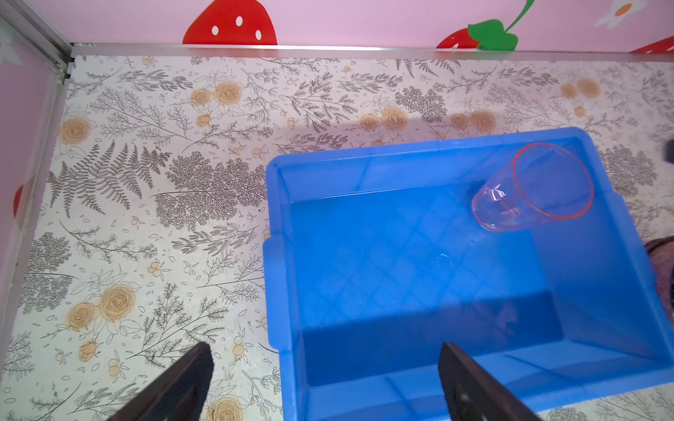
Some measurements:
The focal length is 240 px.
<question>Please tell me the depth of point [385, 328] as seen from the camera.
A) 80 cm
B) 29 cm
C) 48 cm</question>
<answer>B) 29 cm</answer>
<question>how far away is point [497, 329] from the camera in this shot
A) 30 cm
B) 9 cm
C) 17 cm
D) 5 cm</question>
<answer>A) 30 cm</answer>
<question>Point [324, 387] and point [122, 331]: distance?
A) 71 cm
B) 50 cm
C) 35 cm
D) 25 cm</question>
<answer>D) 25 cm</answer>
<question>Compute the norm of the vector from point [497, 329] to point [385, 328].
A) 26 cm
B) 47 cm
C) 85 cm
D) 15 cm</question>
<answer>D) 15 cm</answer>
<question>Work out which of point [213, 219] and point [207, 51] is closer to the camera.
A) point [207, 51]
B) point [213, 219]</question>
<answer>B) point [213, 219]</answer>
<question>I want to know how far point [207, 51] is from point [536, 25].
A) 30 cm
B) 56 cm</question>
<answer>B) 56 cm</answer>
